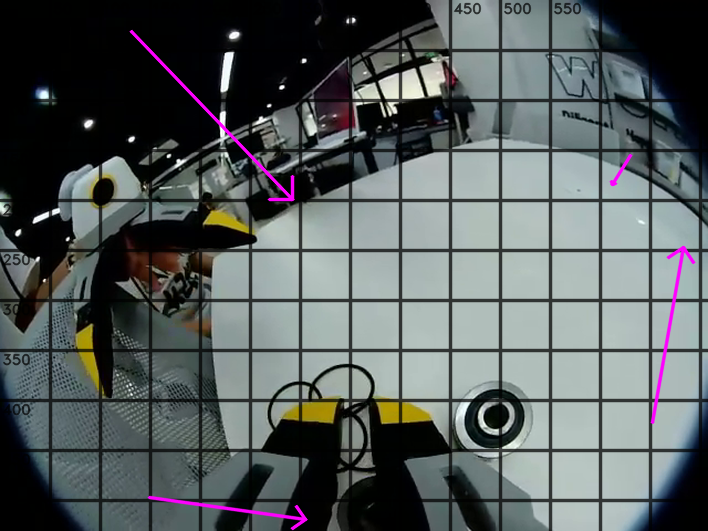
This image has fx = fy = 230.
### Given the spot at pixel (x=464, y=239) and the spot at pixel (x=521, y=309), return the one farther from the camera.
The spot at pixel (x=464, y=239).

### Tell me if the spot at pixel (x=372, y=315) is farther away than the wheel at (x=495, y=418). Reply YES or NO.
YES.

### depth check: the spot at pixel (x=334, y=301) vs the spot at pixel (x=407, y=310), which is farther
The spot at pixel (x=334, y=301).

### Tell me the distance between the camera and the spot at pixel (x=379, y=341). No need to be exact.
Approximately 17 centimetres.

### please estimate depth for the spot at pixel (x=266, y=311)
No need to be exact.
Approximately 23 centimetres.

